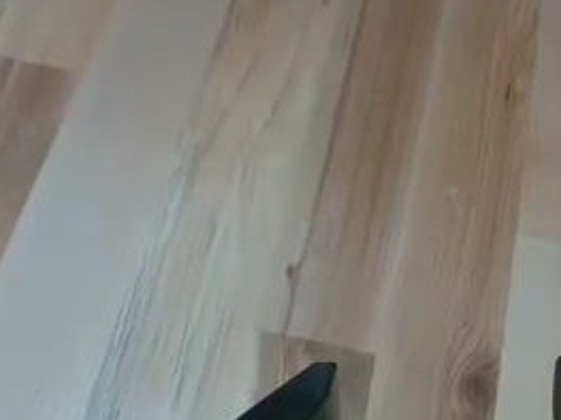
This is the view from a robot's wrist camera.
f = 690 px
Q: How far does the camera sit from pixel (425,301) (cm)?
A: Depth: 24.0 cm.
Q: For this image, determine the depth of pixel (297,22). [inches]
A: That's 11.6 in.
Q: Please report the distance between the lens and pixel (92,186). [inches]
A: Roughly 10.2 in.
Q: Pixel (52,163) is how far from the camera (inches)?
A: Roughly 10.3 in.
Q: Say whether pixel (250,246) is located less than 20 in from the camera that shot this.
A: Yep
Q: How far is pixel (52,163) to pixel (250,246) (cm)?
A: I get 7.7 cm.
